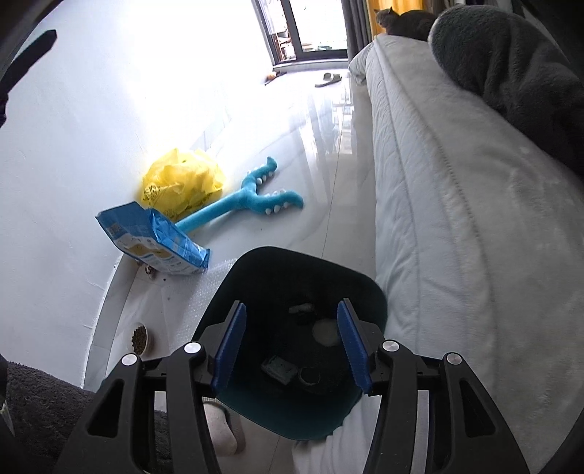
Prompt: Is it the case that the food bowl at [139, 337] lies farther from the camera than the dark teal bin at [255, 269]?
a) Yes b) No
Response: a

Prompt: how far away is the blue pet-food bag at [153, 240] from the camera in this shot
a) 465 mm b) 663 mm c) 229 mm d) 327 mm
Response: a

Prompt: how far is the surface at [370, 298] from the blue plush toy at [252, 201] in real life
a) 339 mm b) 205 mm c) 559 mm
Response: c

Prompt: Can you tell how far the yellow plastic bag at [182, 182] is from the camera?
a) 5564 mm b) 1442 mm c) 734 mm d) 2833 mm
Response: c

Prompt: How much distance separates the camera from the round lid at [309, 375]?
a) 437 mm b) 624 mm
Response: a

